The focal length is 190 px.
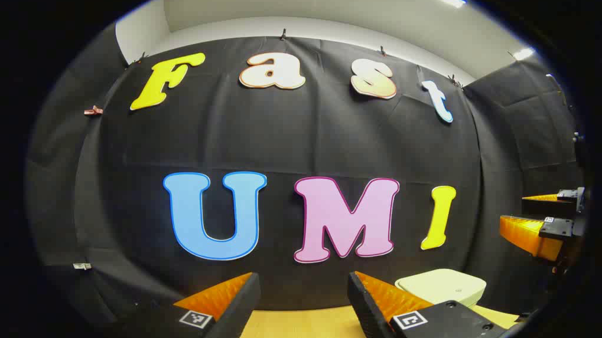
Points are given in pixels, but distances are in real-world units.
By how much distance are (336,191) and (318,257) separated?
233 millimetres

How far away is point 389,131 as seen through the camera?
60.2 centimetres

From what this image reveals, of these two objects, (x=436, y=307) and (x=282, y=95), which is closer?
(x=436, y=307)

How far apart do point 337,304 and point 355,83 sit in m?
0.968

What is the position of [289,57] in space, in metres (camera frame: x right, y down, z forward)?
(-0.045, -0.517, 0.642)

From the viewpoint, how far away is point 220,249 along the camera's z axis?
0.472 meters

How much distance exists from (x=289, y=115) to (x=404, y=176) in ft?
1.430

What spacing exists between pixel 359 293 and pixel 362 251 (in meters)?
0.480

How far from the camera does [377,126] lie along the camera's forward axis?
1.979ft

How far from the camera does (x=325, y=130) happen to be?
57.5 cm

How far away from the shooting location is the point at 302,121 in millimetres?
575

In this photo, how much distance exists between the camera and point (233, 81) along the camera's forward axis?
0.595m

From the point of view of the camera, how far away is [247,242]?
0.485 metres

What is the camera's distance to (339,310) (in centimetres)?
53.6

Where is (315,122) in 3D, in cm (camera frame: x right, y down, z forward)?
(4.6, -16.8, 57.9)

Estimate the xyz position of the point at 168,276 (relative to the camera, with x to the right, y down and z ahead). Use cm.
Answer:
(-49.2, 42.3, 45.2)

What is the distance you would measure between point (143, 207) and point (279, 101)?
613 mm

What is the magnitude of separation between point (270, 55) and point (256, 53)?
2.80 inches

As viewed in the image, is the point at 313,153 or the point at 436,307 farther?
the point at 313,153

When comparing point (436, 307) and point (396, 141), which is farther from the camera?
point (396, 141)

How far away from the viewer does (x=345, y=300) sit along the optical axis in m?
0.529
